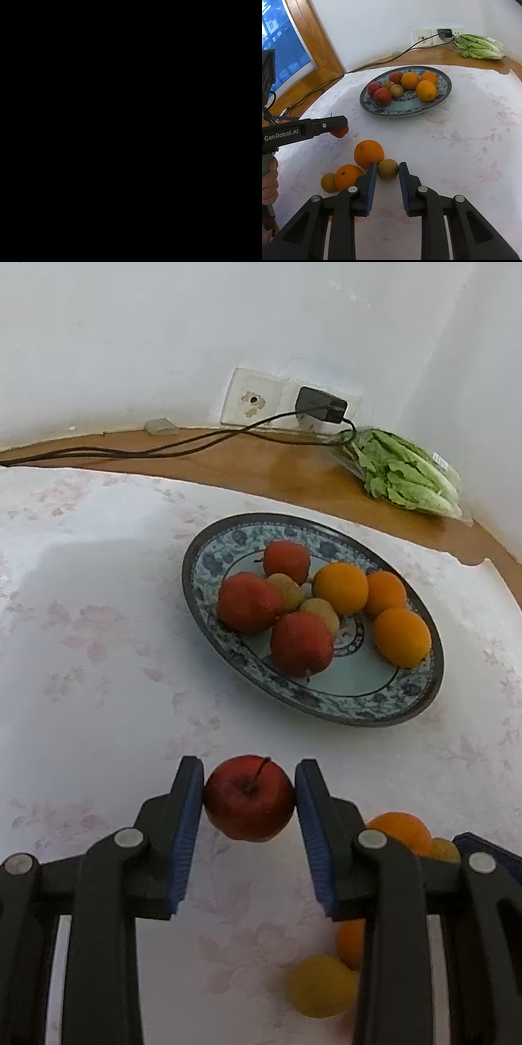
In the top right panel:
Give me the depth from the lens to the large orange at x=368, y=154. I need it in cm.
Around 12.6 centimetres.
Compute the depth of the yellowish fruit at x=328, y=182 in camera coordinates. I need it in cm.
About 12.5 centimetres from the camera.
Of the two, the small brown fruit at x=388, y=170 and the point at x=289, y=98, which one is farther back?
Looks like the point at x=289, y=98.
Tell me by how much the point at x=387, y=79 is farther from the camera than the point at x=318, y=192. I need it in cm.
Looks like 13.5 centimetres.
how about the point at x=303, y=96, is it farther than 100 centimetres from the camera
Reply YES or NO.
NO
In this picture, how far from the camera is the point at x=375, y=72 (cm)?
Maybe 36.5 centimetres.
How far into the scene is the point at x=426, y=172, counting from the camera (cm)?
The depth is 12.7 centimetres.
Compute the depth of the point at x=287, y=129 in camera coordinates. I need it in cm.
7.5 centimetres.
